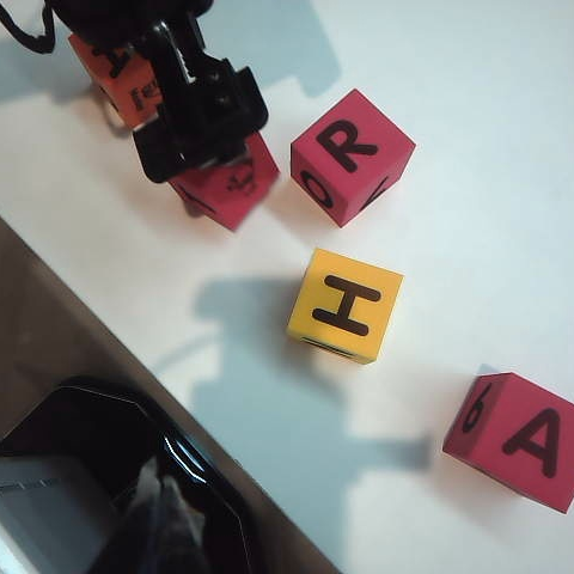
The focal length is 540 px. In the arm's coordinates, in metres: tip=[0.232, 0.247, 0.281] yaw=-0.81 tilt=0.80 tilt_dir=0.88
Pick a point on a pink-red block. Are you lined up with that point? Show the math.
Pink-red block: at (224, 191)
Where the gripper would land, going straight down: (252, 442)
Offset right in the picture: about -0.015 m
Offset up in the picture: about 0.150 m
Picture right, in the arm's axes = (cos(yaw), sin(yaw)) = (cos(-0.81), sin(-0.81)) = (0.689, -0.724)
Picture up, in the arm's axes = (-sin(yaw), cos(yaw)) = (0.724, 0.689)
Move = offset right * picture right + offset up * picture up = -0.015 * (0.689, -0.724) + 0.150 * (0.724, 0.689) = (0.098, 0.114) m
Target = tip + move = (0.232, 0.247) + (0.098, 0.114) = (0.330, 0.361) m
Distance to move = sqrt(0.098^2 + 0.114^2) = 0.150 m
Lined up (within 0.02 m)? 0.150 >= 0.02, so no
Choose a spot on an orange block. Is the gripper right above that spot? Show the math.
Orange block: at (123, 74)
Where the gripper would land, going straight down: (252, 442)
Offset right in the picture: about -0.081 m
Offset up in the picture: about 0.232 m
Picture right, in the arm's axes = (cos(yaw), sin(yaw)) = (cos(-0.81), sin(-0.81)) = (0.689, -0.724)
Picture up, in the arm's axes = (-sin(yaw), cos(yaw)) = (0.724, 0.689)
Move = offset right * picture right + offset up * picture up = -0.081 * (0.689, -0.724) + 0.232 * (0.724, 0.689) = (0.112, 0.218) m
Target = tip + move = (0.232, 0.247) + (0.112, 0.218) = (0.344, 0.465) m
Distance to move = sqrt(0.112^2 + 0.218^2) = 0.245 m
Lined up (within 0.02 m)? 0.245 >= 0.02, so no
